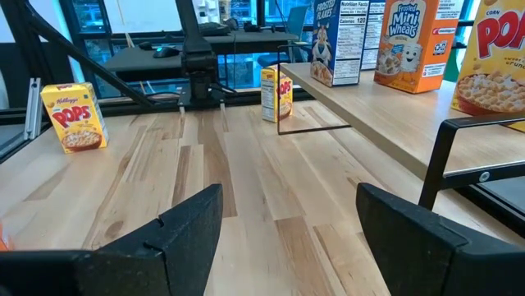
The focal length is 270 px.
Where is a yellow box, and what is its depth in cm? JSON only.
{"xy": [68, 99], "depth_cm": 47.1}
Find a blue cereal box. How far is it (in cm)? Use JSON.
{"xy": [340, 15], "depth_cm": 30.7}
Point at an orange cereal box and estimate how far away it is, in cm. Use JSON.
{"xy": [420, 20], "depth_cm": 28.9}
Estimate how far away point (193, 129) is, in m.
0.609
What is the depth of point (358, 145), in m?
0.527
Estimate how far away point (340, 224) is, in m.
0.333
